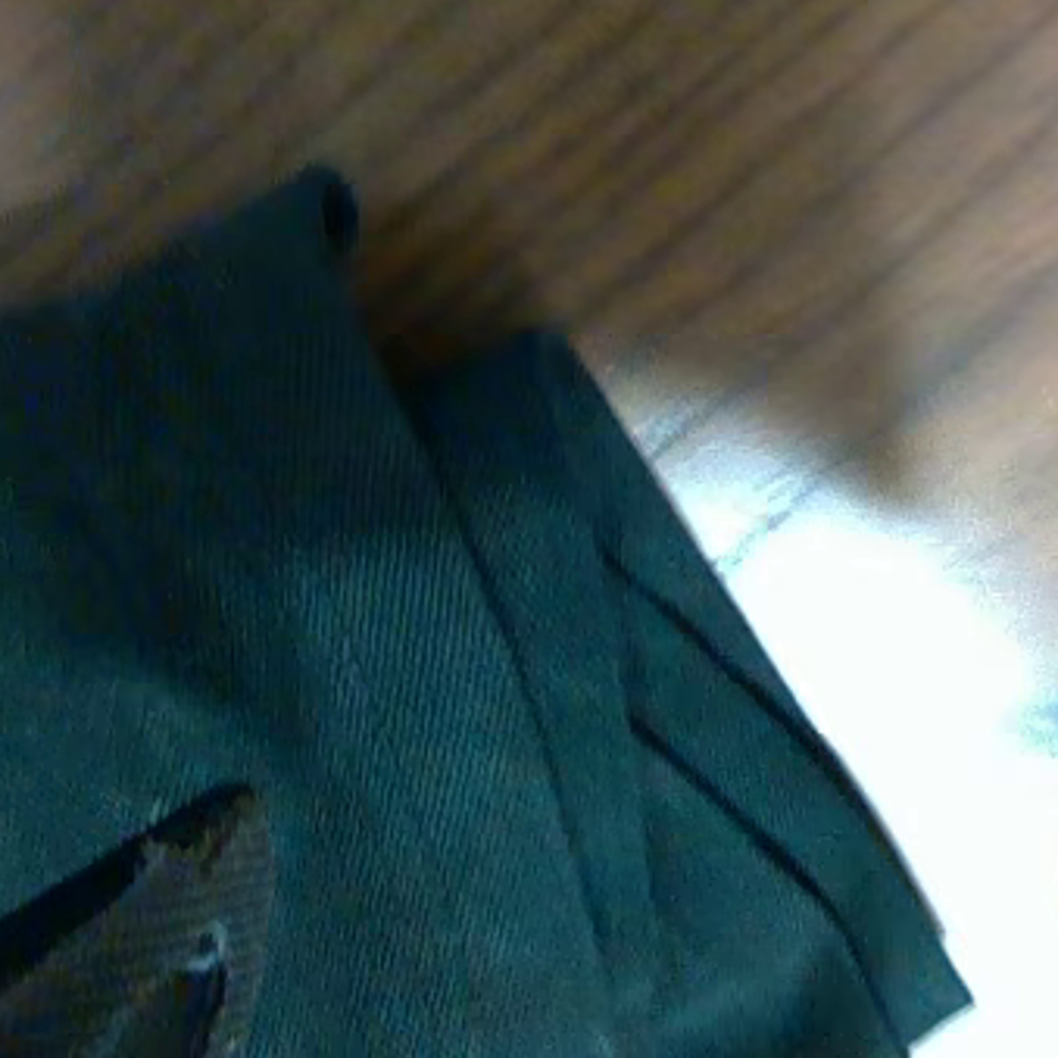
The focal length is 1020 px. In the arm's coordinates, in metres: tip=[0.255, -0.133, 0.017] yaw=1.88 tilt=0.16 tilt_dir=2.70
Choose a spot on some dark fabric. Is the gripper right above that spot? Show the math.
Dark fabric: pixel (110, 569)
Spot straight below the gripper: (629, 692)
Error right in the picture: about -0.059 m
Error up in the picture: about 0.018 m
Picture right, in the arm's axes = (cos(yaw), sin(yaw)) = (cos(1.88), sin(1.88)) = (-0.304, 0.953)
Picture up, in the arm's axes = (-sin(yaw), cos(yaw)) = (-0.953, -0.304)
Move = error right * picture right + error up * picture up = -0.059 * (-0.304, 0.953) + 0.018 * (-0.953, -0.304) = (0.001, -0.062) m
Goal = tip + move = (0.255, -0.133) + (0.001, -0.062) = (0.256, -0.195) m
Distance to move = sqrt(0.001^2 + (-0.062)^2) = 0.062 m
Lined up (within 0.02 m)? 0.062 >= 0.02, so no
